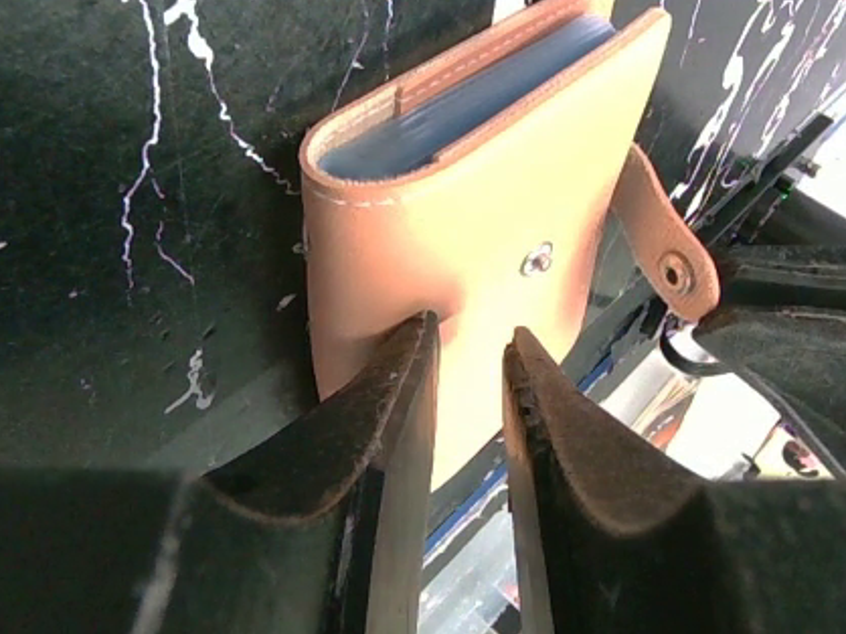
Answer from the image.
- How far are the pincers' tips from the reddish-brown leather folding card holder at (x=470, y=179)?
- 42mm
